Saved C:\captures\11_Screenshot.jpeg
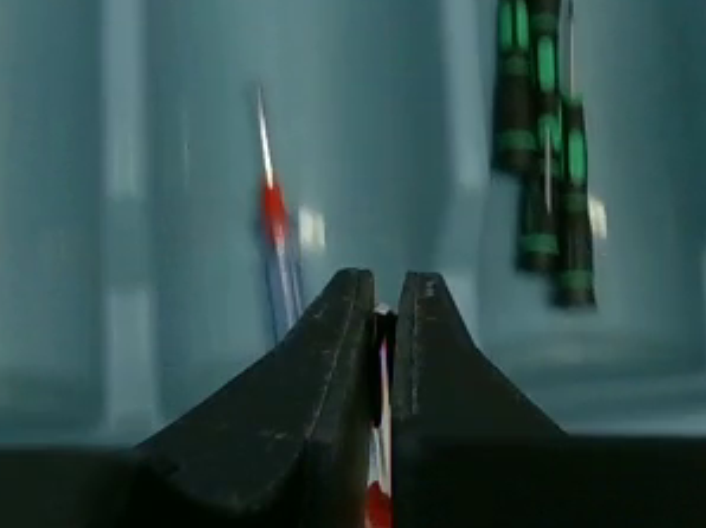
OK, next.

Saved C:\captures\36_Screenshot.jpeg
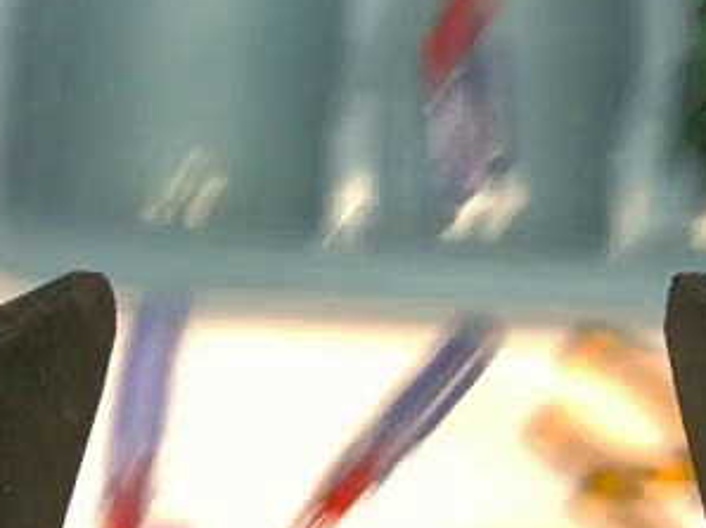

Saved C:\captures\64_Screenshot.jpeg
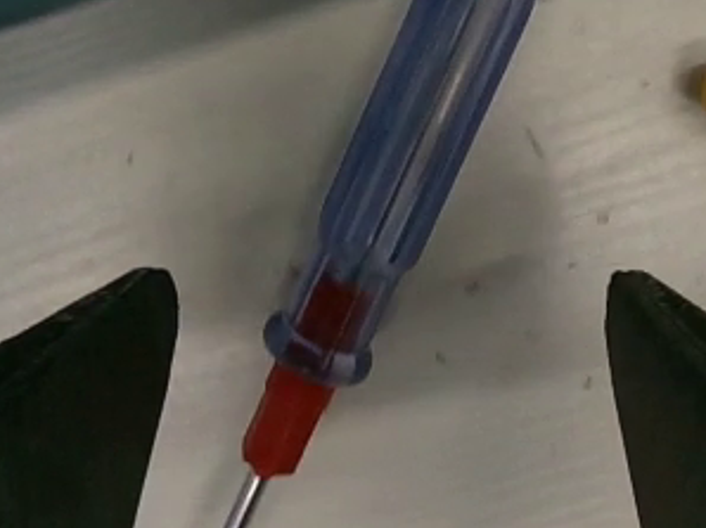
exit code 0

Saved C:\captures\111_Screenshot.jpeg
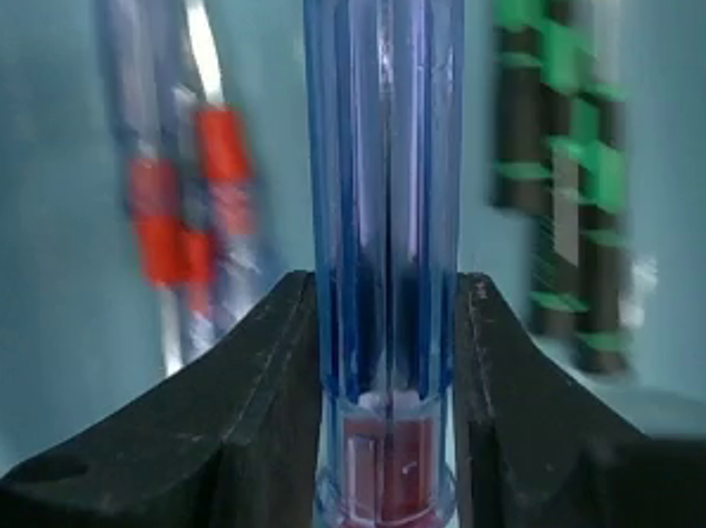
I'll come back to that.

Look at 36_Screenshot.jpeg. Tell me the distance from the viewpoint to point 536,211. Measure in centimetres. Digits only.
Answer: 39.9
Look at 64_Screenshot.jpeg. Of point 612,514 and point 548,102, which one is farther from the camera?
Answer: point 612,514
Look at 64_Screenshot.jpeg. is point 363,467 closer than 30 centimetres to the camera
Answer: yes
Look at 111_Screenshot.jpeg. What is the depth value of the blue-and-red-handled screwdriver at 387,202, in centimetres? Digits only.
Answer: 12.7
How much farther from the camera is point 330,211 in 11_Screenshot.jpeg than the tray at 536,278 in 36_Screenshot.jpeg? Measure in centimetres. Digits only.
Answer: 6.3
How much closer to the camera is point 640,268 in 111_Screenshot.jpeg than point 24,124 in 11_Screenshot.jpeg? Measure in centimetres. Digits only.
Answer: 5.8
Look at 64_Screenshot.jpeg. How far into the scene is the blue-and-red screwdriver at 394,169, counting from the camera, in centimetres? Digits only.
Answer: 15.8
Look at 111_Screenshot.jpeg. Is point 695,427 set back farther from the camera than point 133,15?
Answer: yes
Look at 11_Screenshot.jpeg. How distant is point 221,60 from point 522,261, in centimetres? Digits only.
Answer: 15.4
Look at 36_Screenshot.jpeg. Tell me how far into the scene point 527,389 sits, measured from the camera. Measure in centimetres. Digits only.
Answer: 40.8
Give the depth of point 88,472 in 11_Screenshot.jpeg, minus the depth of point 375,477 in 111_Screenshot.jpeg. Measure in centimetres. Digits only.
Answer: -10.3
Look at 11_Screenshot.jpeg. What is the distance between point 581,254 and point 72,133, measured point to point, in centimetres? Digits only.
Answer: 21.7
